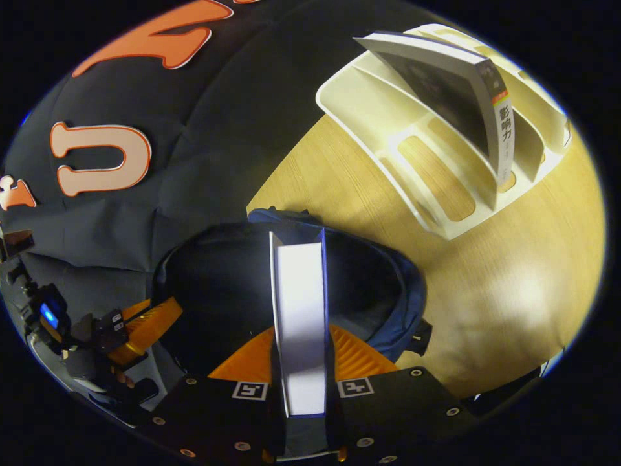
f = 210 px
the book located at (299, 304) depth (from camera) (inches)	4.8
depth difference (the spot at pixel (297, 331) farther than the spot at pixel (357, 381)) (inches)	2.0
the cream bookshelf located at (389, 116) to the book located at (299, 304) dist (inches)	14.3
estimated depth of the spot at pixel (353, 392) (inches)	2.3
the cream bookshelf located at (389, 116) camera depth (inches)	11.9
the spot at pixel (268, 193) to the spot at pixel (414, 277) straight line (inches)	19.9
